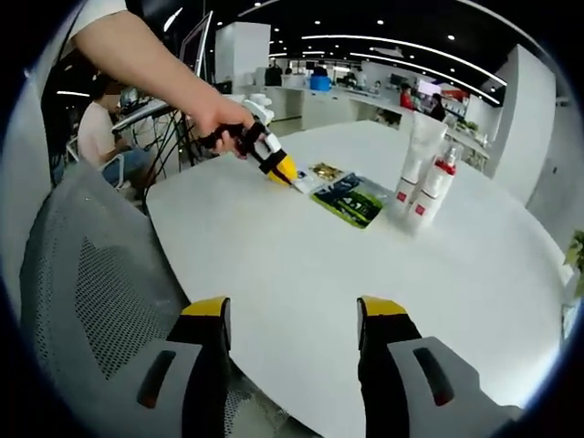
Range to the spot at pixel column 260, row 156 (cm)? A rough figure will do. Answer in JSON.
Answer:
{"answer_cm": 33}
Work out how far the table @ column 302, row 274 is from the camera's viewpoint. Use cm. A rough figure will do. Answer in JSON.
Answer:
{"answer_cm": 23}
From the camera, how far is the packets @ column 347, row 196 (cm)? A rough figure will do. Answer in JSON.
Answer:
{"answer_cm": 36}
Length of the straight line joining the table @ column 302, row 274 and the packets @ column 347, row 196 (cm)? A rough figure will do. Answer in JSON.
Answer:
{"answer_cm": 19}
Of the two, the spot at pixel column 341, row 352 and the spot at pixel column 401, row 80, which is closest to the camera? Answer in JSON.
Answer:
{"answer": "spot at pixel column 341, row 352"}
